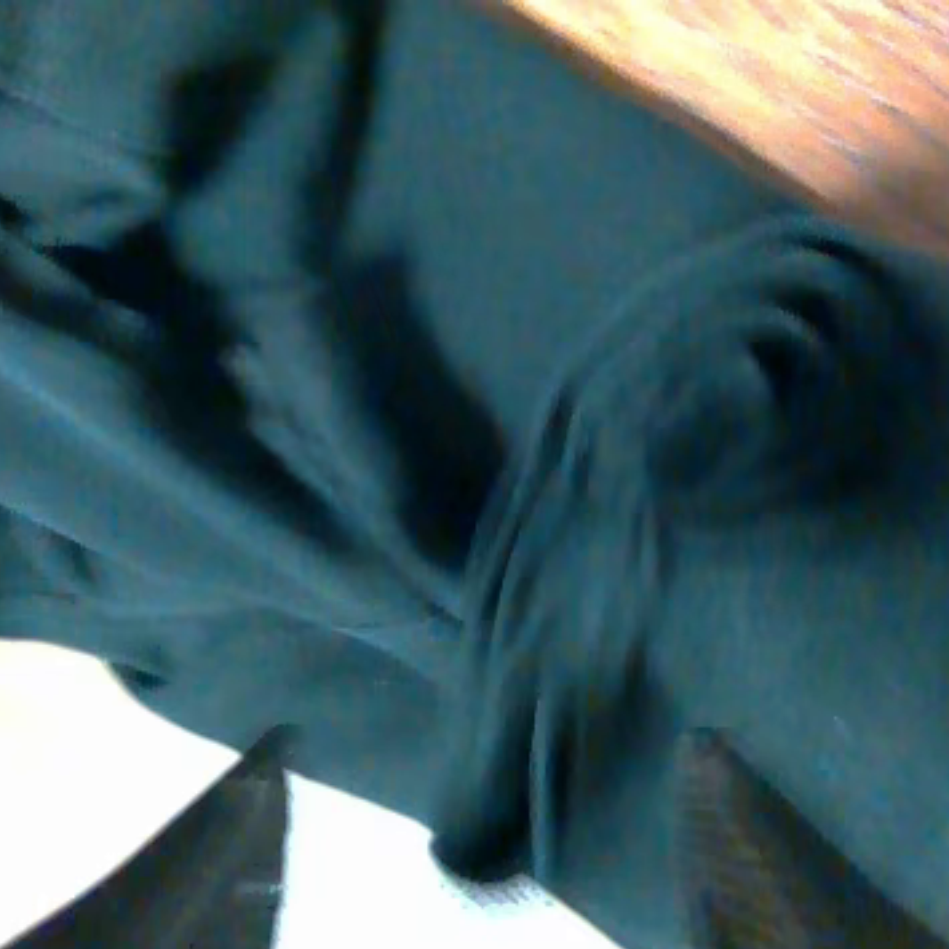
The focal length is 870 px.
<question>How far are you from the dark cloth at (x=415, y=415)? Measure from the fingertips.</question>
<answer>My estimate: 9.9 cm.</answer>
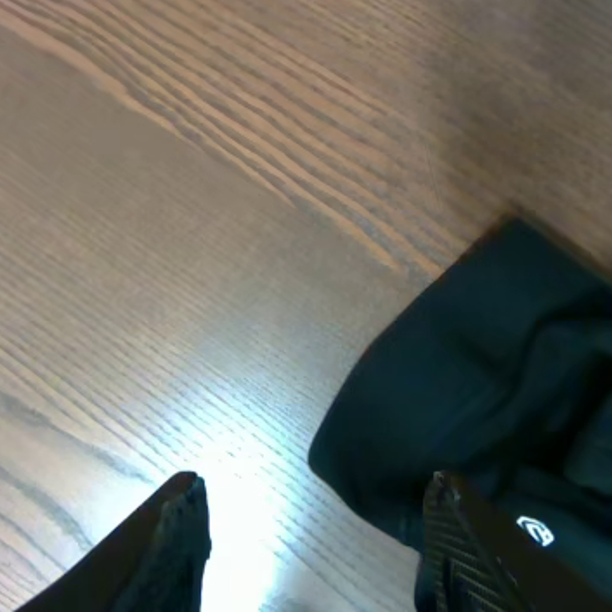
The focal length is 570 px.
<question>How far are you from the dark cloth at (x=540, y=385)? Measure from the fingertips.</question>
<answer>My estimate: 24.5 cm.</answer>
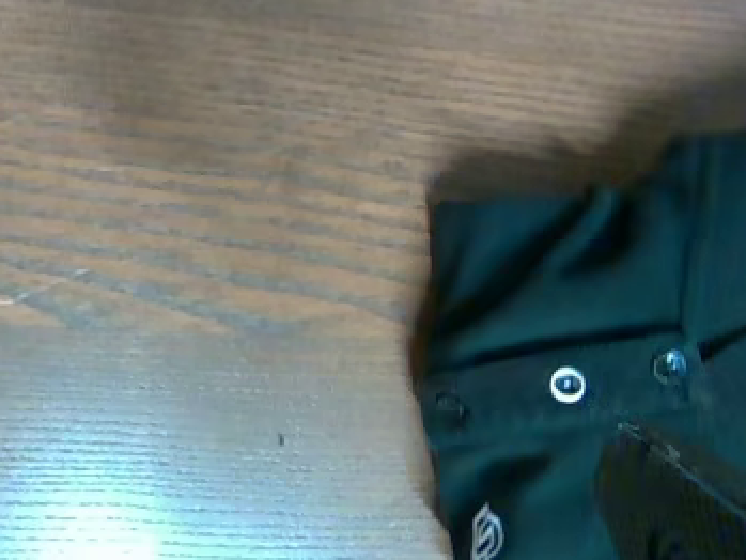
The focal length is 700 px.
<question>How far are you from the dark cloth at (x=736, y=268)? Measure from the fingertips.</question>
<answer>My estimate: 27.5 cm.</answer>
